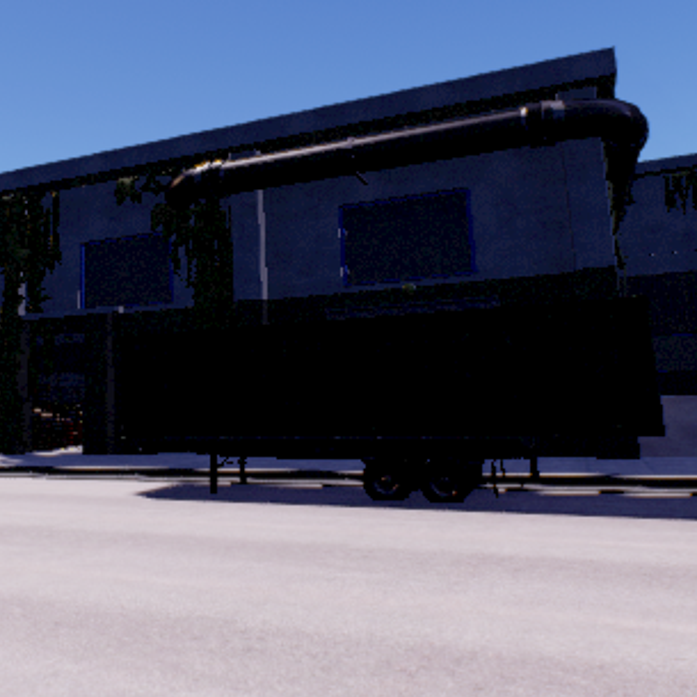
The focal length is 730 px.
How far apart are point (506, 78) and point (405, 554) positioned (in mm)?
15402

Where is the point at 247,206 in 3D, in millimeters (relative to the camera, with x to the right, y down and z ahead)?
(-3415, -4718, 23516)

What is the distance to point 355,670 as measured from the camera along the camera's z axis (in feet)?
18.9

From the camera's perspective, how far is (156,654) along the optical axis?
5.95m

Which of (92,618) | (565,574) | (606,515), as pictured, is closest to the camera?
(92,618)

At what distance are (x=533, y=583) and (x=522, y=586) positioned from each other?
17 centimetres

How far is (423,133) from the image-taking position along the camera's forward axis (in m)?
20.9

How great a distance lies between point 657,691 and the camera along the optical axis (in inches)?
221

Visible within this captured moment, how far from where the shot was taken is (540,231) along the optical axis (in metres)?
21.7

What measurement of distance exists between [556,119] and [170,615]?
17.0 metres

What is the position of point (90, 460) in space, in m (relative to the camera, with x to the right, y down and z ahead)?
(-8.24, 3.50, 22.39)

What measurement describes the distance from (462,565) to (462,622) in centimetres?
231

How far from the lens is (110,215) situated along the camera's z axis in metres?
25.5

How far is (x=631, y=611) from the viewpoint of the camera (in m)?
7.55

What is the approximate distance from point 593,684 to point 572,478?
11251 millimetres

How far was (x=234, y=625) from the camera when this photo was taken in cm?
679

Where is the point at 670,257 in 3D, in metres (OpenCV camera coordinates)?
(19.07, -5.97, 49.18)

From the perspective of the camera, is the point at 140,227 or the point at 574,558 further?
the point at 140,227

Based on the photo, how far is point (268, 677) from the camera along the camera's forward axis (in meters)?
5.56

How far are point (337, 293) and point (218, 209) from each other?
16.8 ft

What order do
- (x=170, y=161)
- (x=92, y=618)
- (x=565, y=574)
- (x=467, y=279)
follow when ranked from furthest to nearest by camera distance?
(x=170, y=161), (x=467, y=279), (x=565, y=574), (x=92, y=618)

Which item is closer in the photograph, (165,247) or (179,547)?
(179,547)

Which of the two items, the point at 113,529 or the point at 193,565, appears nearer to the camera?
the point at 193,565
